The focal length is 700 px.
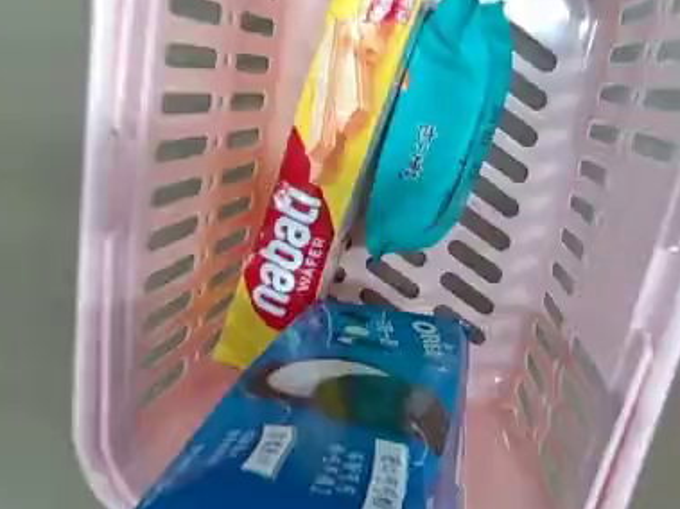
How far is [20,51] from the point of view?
15.06 inches

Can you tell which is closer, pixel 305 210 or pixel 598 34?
pixel 305 210

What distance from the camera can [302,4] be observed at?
1.153ft

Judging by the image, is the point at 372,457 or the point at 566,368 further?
the point at 566,368

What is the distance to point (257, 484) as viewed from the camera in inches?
5.12

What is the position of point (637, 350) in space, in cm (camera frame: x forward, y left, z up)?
(22.1, -9.7, -3.1)

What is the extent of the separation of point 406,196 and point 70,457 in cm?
28.2

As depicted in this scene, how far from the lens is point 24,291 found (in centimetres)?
41.6

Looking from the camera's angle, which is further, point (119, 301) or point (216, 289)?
point (216, 289)

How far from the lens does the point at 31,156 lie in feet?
1.298

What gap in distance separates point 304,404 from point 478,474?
0.179 meters

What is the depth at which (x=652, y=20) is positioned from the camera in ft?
0.883

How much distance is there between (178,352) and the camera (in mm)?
307

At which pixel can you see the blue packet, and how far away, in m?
(313, 493), 0.130 m

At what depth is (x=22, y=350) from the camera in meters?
0.426

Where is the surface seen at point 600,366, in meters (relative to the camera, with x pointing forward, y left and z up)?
(0.249, -0.096, -0.041)

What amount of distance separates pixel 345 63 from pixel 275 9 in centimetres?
9.0

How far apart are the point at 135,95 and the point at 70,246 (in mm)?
200
